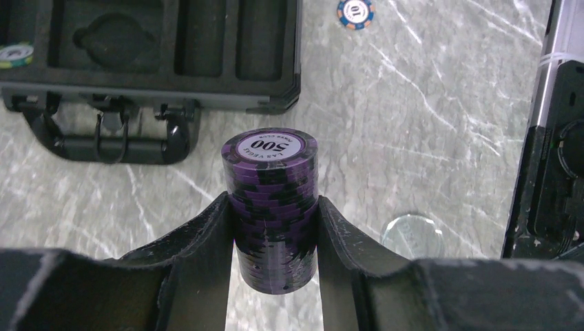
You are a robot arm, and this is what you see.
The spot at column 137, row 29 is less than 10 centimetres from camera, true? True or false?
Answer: false
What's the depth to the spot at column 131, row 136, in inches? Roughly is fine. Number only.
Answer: 11
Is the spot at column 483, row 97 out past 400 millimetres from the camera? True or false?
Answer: false
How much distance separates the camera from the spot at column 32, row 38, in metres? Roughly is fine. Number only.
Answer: 0.26
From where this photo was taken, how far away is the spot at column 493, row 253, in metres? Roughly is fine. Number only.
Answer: 0.31
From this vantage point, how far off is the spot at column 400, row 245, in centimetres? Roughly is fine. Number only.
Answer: 30
